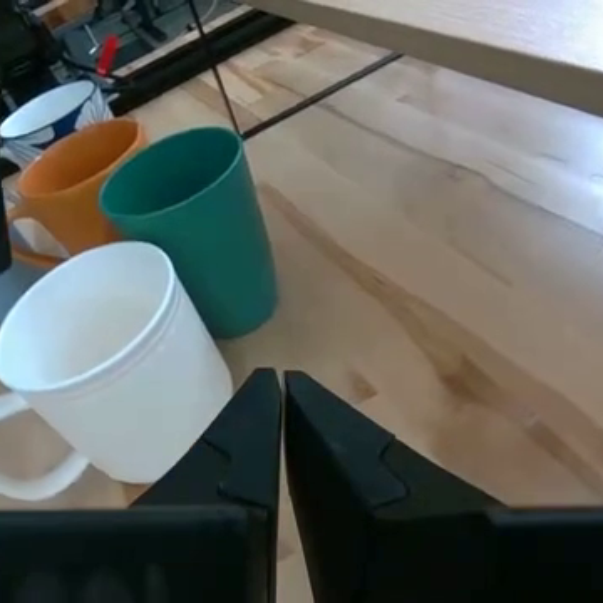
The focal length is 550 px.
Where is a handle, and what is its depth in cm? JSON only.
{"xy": [36, 488], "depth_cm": 29.1}
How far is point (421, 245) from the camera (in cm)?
32.6
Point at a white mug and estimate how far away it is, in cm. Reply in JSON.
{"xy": [96, 317], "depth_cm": 26.9}
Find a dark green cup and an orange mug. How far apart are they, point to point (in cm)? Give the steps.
Dark green cup: at (170, 183), depth ≈ 31.6 cm
Orange mug: at (69, 203), depth ≈ 32.1 cm
Gap in the image plane ≈ 6.1 cm
Depth gap = 32.1 − 31.6 = 0.5 cm
Distance = √(gap in the image plane² + depth gap²) = √(6.1² + 0.5²) = 6.1 cm
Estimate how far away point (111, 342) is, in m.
0.271
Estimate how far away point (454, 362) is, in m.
0.262
